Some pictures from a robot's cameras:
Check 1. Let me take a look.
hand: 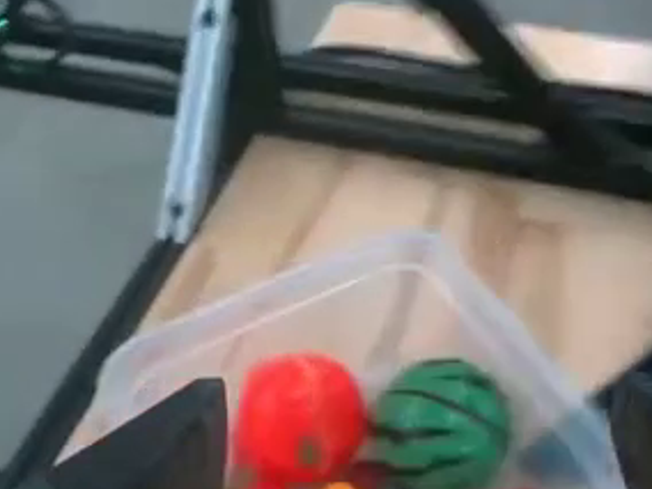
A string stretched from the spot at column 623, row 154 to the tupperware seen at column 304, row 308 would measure 24 cm.
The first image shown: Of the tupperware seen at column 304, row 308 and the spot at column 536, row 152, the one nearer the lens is the tupperware seen at column 304, row 308.
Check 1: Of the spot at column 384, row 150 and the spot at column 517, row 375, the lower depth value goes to the spot at column 517, row 375.
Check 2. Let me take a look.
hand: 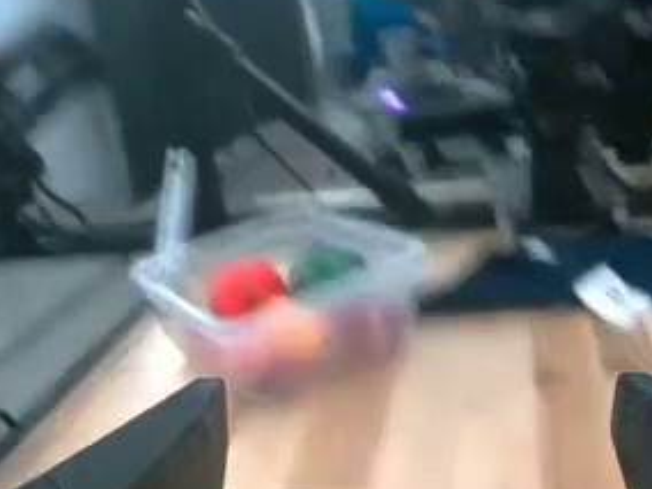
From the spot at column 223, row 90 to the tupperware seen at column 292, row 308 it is 37 cm.
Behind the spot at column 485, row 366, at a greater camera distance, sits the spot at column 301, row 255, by 13 cm.
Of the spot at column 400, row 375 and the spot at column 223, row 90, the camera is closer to the spot at column 400, row 375.
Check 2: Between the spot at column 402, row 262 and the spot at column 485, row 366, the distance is 9 cm.
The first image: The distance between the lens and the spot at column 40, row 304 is 148 cm.
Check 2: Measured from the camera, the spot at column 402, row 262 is 48 cm away.
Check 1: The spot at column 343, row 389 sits 32 cm from the camera.
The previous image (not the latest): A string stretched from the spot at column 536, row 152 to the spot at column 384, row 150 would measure 10 cm.
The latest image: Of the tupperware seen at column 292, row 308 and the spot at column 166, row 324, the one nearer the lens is the tupperware seen at column 292, row 308.
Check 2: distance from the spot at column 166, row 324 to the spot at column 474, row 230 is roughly 34 cm
